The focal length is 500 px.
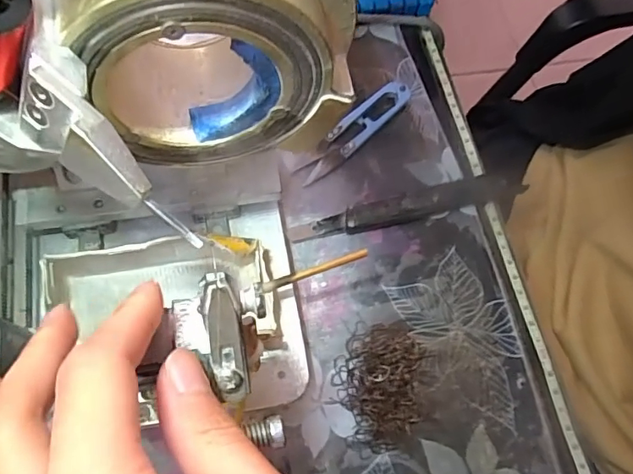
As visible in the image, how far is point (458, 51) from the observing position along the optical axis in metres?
1.592

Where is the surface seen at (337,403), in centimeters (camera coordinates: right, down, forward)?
(1.1, 9.4, 28.5)

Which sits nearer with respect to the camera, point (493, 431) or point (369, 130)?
point (493, 431)

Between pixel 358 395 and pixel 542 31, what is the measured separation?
0.402 m

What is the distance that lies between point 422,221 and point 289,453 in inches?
6.52

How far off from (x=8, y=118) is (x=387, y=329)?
0.228m

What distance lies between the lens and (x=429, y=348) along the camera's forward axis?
0.305 metres

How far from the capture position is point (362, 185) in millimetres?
340

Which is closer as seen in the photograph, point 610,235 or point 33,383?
point 33,383

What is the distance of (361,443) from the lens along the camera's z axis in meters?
0.280

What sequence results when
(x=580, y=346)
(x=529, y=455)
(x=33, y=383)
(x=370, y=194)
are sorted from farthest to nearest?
(x=580, y=346) > (x=370, y=194) > (x=529, y=455) > (x=33, y=383)

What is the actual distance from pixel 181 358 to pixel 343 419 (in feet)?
0.527

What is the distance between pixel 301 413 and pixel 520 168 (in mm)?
351

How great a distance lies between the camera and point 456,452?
0.940ft

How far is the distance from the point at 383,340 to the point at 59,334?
0.193 meters

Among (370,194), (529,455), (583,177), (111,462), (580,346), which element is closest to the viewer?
(111,462)

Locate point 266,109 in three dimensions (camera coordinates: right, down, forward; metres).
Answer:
(-0.019, -0.048, 0.189)

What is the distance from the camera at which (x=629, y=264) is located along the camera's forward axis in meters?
0.390

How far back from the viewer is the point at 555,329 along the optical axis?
42.7 centimetres

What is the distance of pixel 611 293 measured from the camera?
397mm

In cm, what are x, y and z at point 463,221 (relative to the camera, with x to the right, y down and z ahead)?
(9.5, -1.0, 34.0)

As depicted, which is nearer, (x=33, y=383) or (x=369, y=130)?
(x=33, y=383)

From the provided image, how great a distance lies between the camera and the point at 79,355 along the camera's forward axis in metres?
0.119
